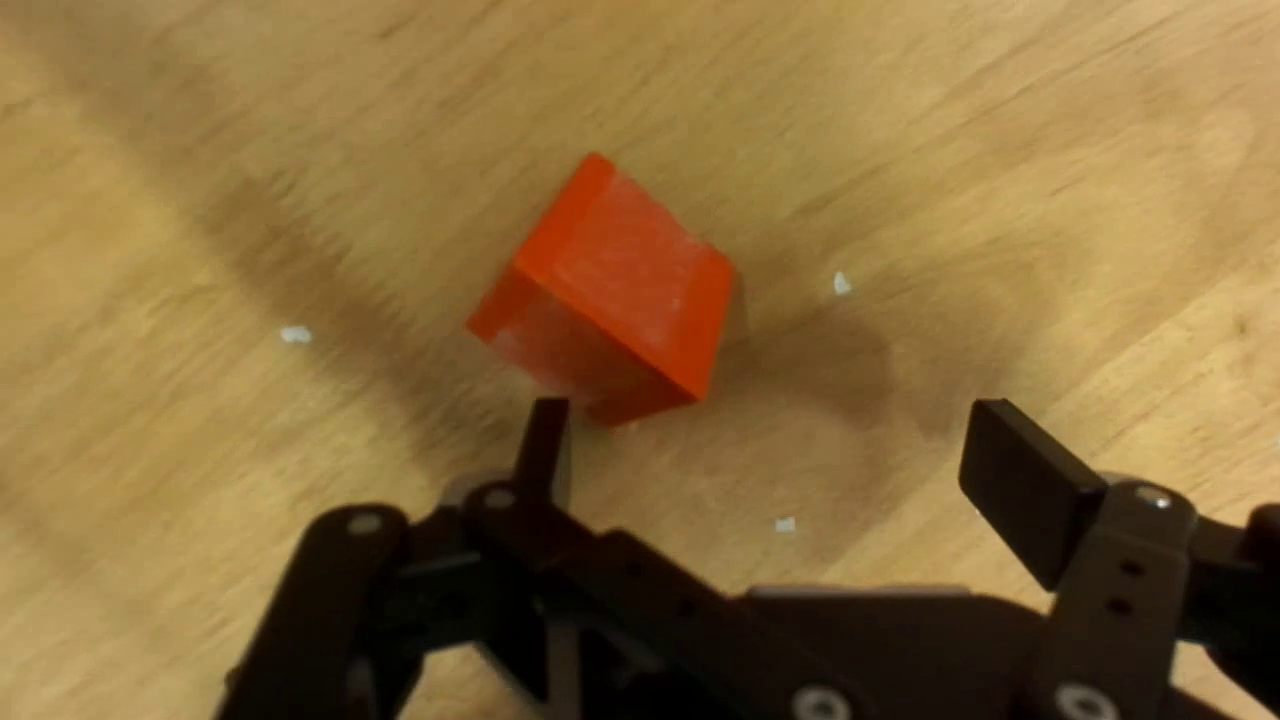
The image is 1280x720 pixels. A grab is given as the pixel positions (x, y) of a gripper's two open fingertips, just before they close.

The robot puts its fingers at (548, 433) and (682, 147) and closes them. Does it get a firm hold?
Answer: No

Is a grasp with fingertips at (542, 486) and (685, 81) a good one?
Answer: No

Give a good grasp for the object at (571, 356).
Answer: [[477, 206], [721, 394]]

